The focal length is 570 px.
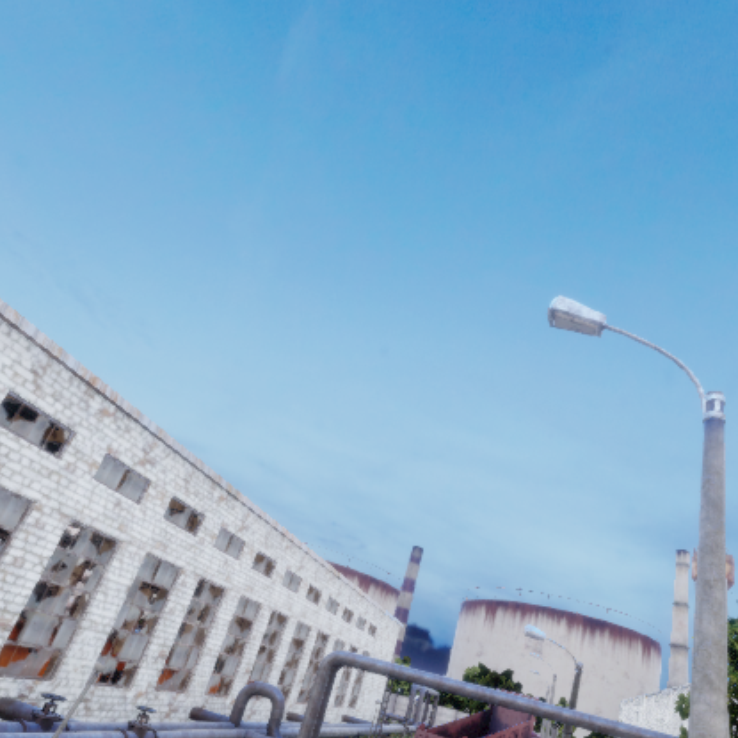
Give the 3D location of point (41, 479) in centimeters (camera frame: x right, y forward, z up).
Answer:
(-1041, 1939, -370)

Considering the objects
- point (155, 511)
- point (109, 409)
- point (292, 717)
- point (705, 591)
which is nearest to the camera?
point (705, 591)

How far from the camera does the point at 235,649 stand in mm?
33286

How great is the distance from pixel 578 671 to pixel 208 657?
60.6 ft

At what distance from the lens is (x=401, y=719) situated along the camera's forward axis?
7258 cm

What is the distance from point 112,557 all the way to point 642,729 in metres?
22.0

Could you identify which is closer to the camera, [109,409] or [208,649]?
[109,409]

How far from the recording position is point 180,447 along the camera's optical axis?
25.2 metres

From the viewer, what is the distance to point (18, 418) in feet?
93.9

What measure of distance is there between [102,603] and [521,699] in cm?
1718

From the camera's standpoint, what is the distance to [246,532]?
31308 millimetres

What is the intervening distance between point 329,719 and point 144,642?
29.0 m

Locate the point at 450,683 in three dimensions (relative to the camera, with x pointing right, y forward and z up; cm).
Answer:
(359, 2329, -1368)

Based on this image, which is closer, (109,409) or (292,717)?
(109,409)

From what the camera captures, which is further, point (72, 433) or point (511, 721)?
point (511, 721)

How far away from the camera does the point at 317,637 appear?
45.4 metres

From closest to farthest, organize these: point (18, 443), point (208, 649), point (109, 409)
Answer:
1. point (18, 443)
2. point (109, 409)
3. point (208, 649)

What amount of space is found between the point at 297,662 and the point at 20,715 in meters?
24.8

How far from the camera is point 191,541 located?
88.2ft

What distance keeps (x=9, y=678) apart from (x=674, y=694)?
2963cm

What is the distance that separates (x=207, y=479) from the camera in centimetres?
2759

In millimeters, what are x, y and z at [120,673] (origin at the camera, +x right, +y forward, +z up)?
(-12173, 28556, -15243)

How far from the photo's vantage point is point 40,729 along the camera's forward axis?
15.9 metres
